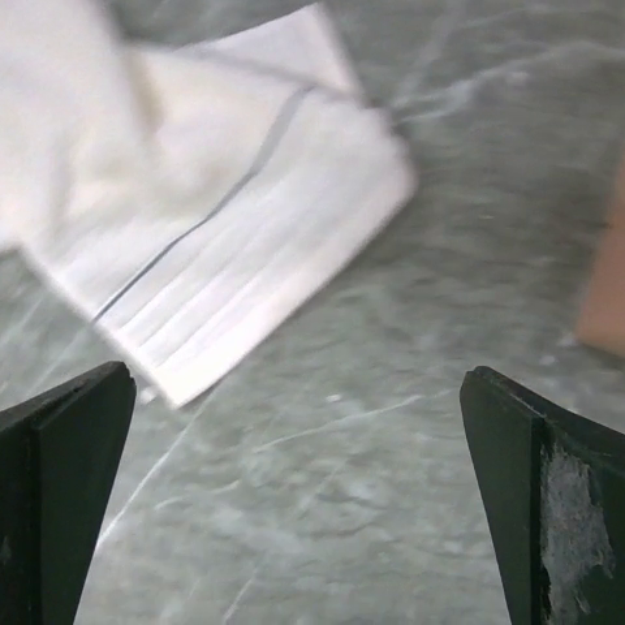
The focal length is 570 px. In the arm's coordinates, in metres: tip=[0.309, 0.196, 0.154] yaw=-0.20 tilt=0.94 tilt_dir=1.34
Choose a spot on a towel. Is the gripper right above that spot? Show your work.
Towel: pixel (186, 175)
Spot straight below the gripper: (296, 366)
Gap right in the picture ≈ -0.059 m
Gap up in the picture ≈ 0.100 m
Picture right, in the arm's axes = (cos(yaw), sin(yaw)) = (cos(-0.20), sin(-0.20)) = (0.980, -0.199)
Picture up, in the arm's axes = (-sin(yaw), cos(yaw)) = (0.199, 0.980)
Move = gap right × picture right + gap up × picture up = -0.059 × (0.980, -0.199) + 0.100 × (0.199, 0.980) = (-0.038, 0.110) m
Target = tip + move = (0.309, 0.196) + (-0.038, 0.110) = (0.271, 0.306) m
Distance to move = √((-0.038)² + 0.110²) = 0.116 m
Lined up (within 0.02 m)? 0.116 ≥ 0.02, so no
